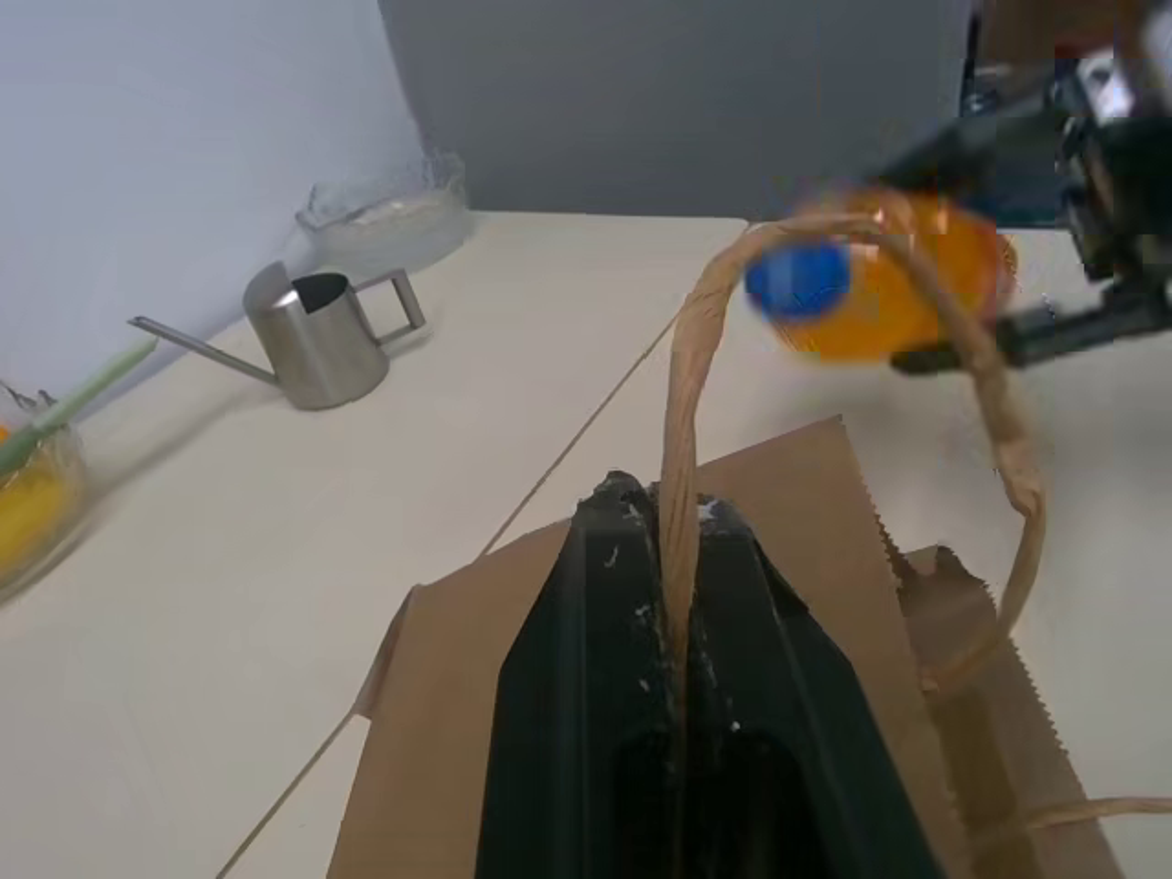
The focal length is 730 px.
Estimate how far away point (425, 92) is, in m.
0.776
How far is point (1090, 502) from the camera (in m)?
0.287
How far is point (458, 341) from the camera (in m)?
0.522
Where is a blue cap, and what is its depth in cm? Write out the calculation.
Location: (799, 282)
Endpoints: (748, 287), (850, 278)
Apparent span = √((850 − 748)² + (287 − 278)²) = 102 px
True span ≈ 3.3 cm
Distance from the camera = focal length × true span ÷ apparent span = 730 × 3.3 ÷ 102 = 23.6 cm
